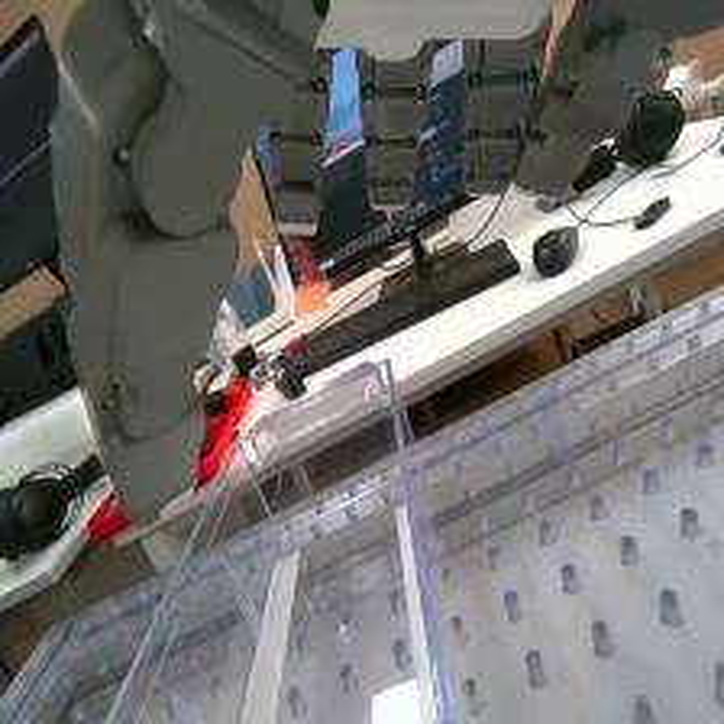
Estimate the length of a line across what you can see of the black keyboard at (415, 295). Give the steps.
True size ≈ 44.0 cm
Edge pixels: (289, 356), (508, 251)
Size in the image = √((508 − 289)² + (356 − 251)²) = 243 px
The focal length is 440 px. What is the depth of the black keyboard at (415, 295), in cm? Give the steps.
Distance from the camera = focal length × true size ÷ size in the image = 440 × 44.0 ÷ 243 = 79.7 cm
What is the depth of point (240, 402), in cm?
78.5
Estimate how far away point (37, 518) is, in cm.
68.7
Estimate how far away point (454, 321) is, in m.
0.676
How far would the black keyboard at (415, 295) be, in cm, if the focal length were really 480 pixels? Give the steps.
Distance from the camera = focal length × true size ÷ size in the image = 480 × 44.0 ÷ 243 = 86.9 cm
